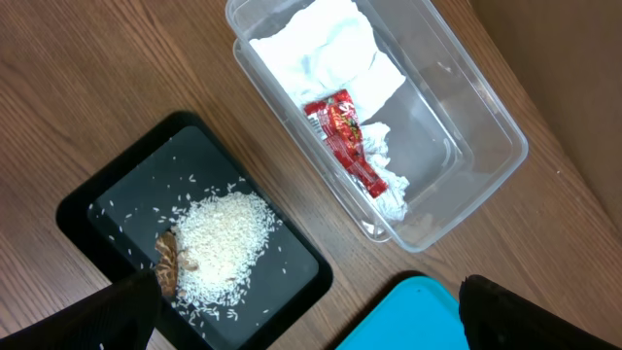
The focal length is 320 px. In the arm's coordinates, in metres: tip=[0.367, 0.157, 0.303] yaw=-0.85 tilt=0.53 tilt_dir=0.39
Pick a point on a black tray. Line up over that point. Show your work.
Black tray: pixel (141, 183)
Where the gripper would land: (267, 212)
Error right in the image ≈ -0.150 m
Error up in the image ≈ 0.036 m
Image right, in the arm's axes = (cos(yaw), sin(yaw)) = (cos(-0.85), sin(-0.85)) = (0.660, -0.751)
Image up, in the arm's axes = (-sin(yaw), cos(yaw)) = (0.751, 0.660)
Move = error right · image right + error up · image up = -0.150 · (0.660, -0.751) + 0.036 · (0.751, 0.660) = (-0.072, 0.136) m
New position = tip + move = (0.367, 0.157) + (-0.072, 0.136) = (0.295, 0.293) m
Length of the move = √((-0.072)² + 0.136²) = 0.154 m
Already lined up (within 0.02 m)? 0.154 ≥ 0.02, so no
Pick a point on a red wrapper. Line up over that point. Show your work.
Red wrapper: pixel (331, 113)
Where the gripper would land: (267, 212)
Error right in the image ≈ 0.074 m
Error up in the image ≈ 0.120 m
Image right, in the arm's axes = (cos(yaw), sin(yaw)) = (cos(-0.85), sin(-0.85)) = (0.660, -0.751)
Image up, in the arm's axes = (-sin(yaw), cos(yaw)) = (0.751, 0.660)
Move = error right · image right + error up · image up = 0.074 · (0.660, -0.751) + 0.120 · (0.751, 0.660) = (0.139, 0.024) m
New position = tip + move = (0.367, 0.157) + (0.139, 0.024) = (0.506, 0.181) m
Length of the move = √(0.139² + 0.024²) = 0.141 m
Already lined up (within 0.02 m)? 0.141 ≥ 0.02, so no
